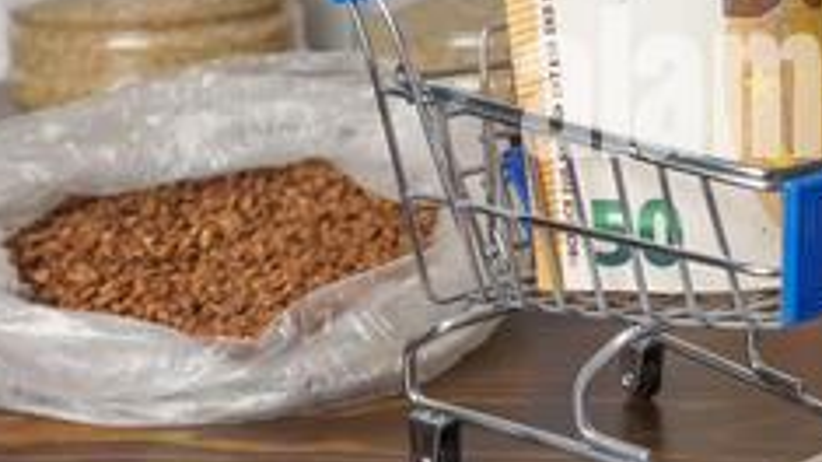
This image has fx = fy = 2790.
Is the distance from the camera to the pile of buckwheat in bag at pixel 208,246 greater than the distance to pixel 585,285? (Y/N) Y
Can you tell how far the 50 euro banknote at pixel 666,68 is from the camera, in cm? 59.3 cm
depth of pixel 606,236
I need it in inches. 23.2 in
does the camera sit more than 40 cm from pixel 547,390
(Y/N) Y
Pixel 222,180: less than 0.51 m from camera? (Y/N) N
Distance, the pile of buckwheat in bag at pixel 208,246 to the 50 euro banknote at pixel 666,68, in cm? 16.6 cm
